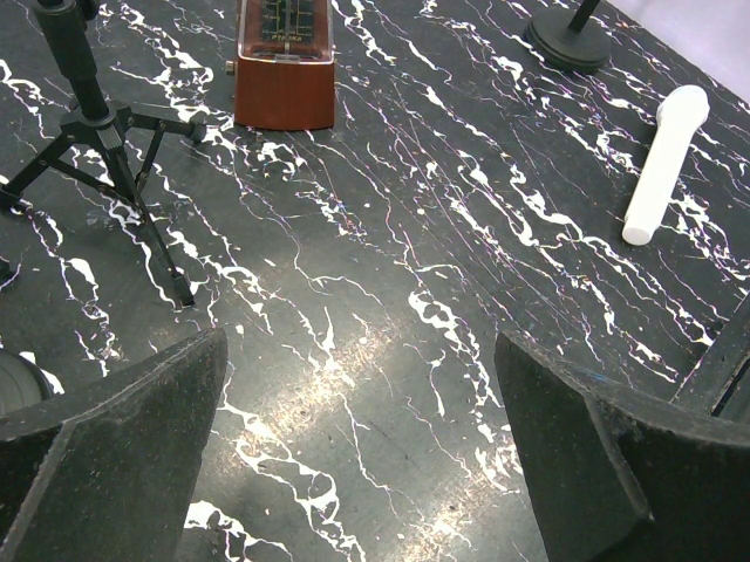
> If you want to line up with the small black tripod stand at (97, 123), is it a left or a right move? Reply in plain English.
Pretty sure it's left.
> In the direction the gripper is pointing, how far off is the small black tripod stand at (97, 123)? No need to be exact. Reply in plain English.
The small black tripod stand at (97, 123) is 168 mm ahead.
> How far is the brown metronome displaced sideways from the gripper fingers? No need to be exact. Reply in plain English.
68 mm left, more or less.
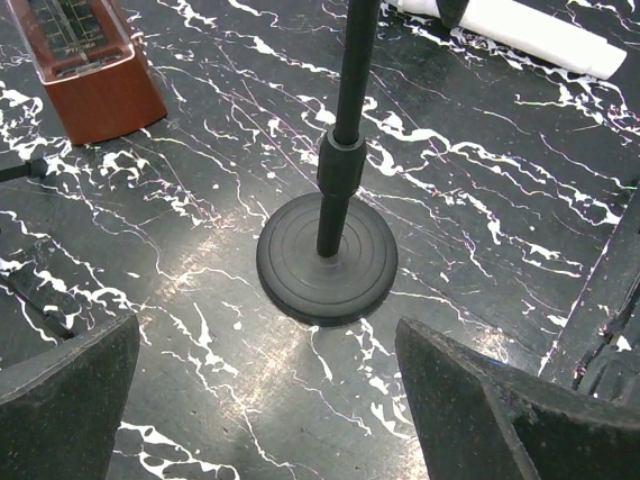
> If you want to line up with the brown metronome, is it a left or a right move? Reply in plain English.
Pretty sure it's left.
> In the direction the gripper is pointing, how far off is the brown metronome? No need to be exact. Reply in plain English.
The brown metronome is 276 mm ahead.
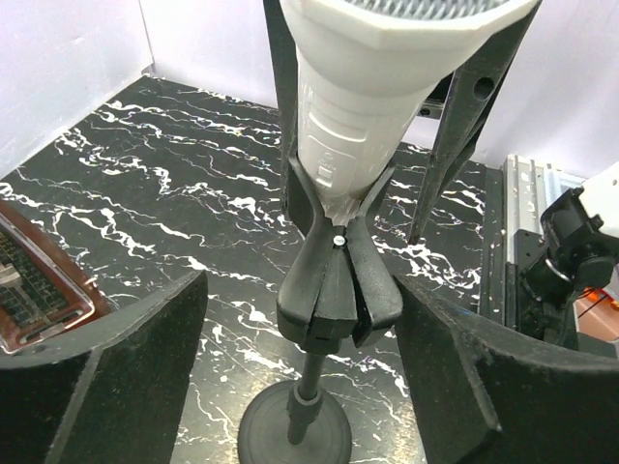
> If you want to line up with the white microphone at (372, 57), is it a left or a right move? Reply in plain English.
Pretty sure it's right.
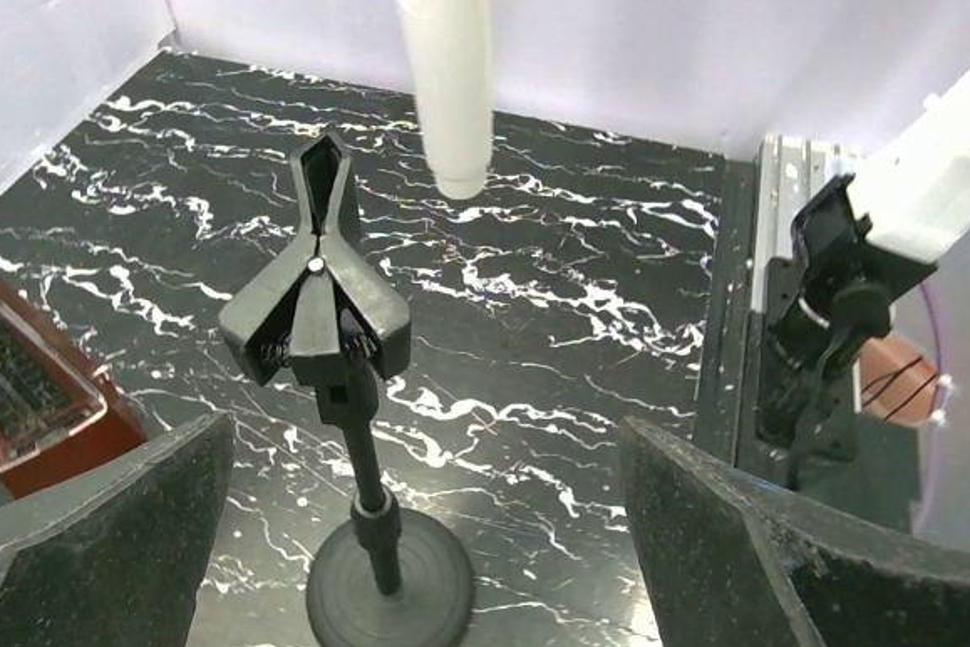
> If you want to line up with the brown metronome, is it a left or a right move? Reply in plain English.
Pretty sure it's left.
